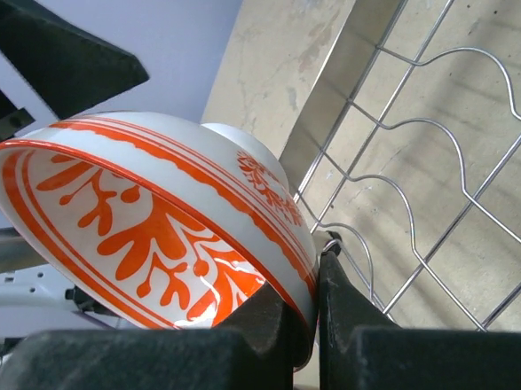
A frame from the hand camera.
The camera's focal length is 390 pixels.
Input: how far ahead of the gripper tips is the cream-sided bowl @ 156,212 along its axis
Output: 1.9 cm
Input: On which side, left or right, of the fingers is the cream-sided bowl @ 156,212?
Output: left
